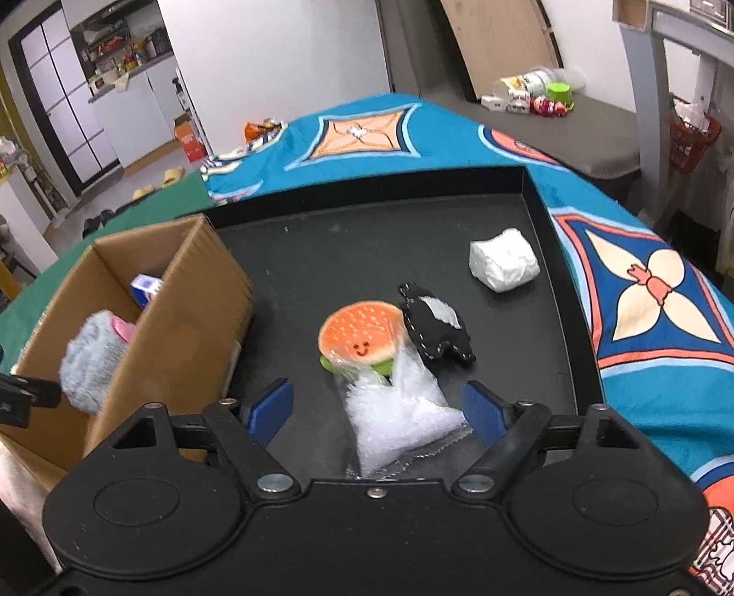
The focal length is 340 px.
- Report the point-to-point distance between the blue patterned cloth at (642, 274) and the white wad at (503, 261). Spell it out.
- fourteen centimetres
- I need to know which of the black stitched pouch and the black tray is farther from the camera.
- the black tray
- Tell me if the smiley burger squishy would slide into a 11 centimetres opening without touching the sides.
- yes
